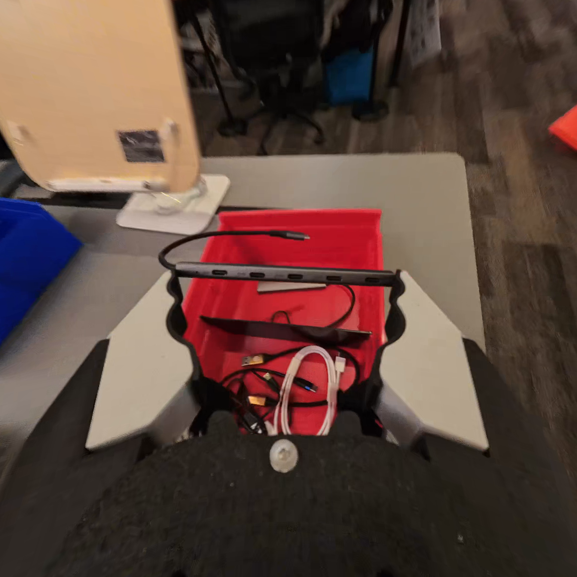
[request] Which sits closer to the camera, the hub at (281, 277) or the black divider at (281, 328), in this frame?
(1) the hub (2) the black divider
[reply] 1
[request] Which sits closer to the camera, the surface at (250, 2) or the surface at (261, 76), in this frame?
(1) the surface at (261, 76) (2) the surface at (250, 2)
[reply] 2
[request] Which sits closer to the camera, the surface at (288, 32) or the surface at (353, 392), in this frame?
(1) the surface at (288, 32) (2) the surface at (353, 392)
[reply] 2
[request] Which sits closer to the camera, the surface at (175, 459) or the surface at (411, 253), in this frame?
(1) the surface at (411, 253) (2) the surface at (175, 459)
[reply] 2
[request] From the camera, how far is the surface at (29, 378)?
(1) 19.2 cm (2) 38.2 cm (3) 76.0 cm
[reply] 2
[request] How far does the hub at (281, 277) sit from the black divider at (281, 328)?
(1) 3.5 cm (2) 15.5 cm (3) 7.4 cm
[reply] 2
